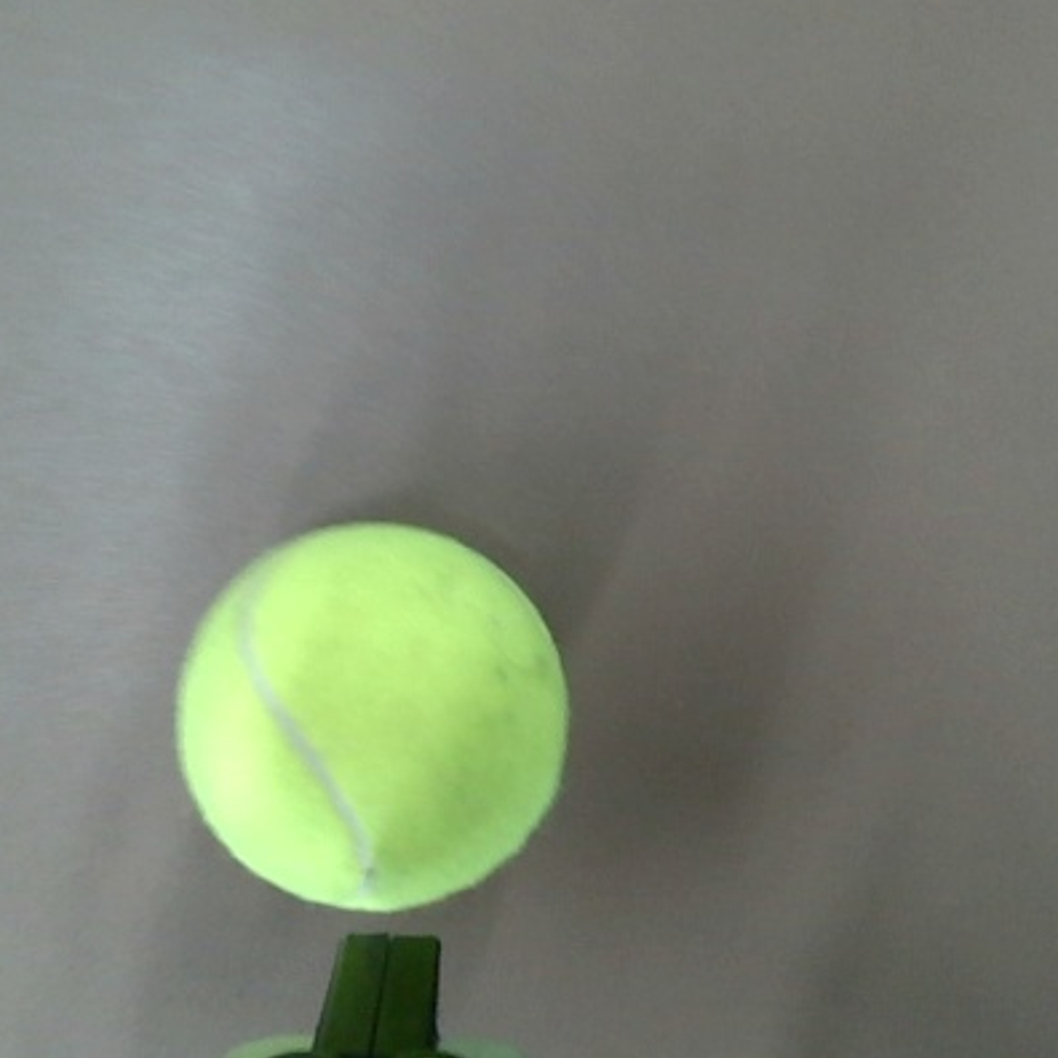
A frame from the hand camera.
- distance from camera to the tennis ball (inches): 6
